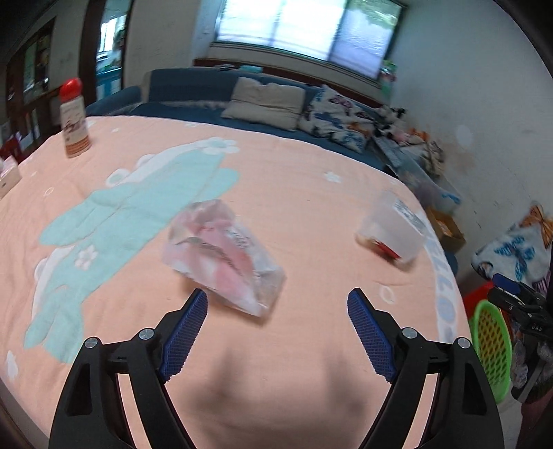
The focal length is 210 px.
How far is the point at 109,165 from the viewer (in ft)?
1.03

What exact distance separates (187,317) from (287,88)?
1.84 metres

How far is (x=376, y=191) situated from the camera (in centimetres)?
45.4

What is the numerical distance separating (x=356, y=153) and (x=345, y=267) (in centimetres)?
148.1

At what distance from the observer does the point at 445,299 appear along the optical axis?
279mm

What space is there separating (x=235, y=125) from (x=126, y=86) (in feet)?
4.96

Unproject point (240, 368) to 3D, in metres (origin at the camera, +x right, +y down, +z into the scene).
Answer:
(-0.033, 0.122, 0.166)

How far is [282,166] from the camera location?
0.42m

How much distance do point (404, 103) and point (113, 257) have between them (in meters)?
2.32

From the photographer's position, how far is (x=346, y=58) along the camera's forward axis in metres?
1.77

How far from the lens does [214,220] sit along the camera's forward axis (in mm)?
228

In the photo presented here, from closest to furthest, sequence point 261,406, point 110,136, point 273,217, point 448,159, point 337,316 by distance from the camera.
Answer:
point 261,406 → point 337,316 → point 273,217 → point 110,136 → point 448,159

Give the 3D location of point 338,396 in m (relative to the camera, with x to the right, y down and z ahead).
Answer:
(0.062, 0.160, 0.160)

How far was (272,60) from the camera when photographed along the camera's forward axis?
1792mm

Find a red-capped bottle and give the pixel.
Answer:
(73, 117)

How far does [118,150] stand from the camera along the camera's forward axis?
352 mm

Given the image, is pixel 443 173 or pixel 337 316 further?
pixel 443 173

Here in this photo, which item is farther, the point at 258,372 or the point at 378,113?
the point at 378,113

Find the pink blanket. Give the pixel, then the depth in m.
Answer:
[294,193], 0.365 m
